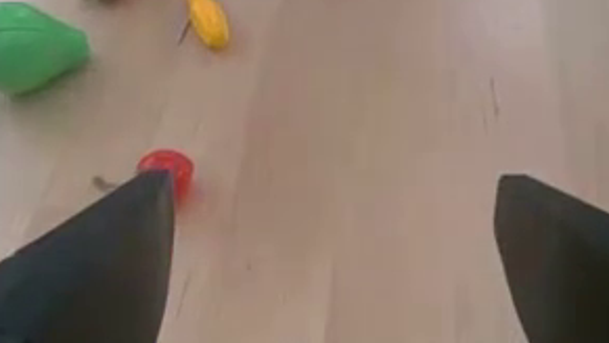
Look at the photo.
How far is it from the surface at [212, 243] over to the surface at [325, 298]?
2.2 inches.
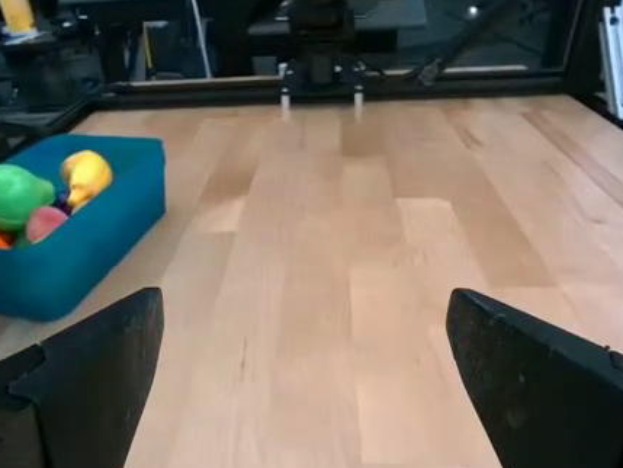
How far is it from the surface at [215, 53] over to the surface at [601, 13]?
27.7 inches.
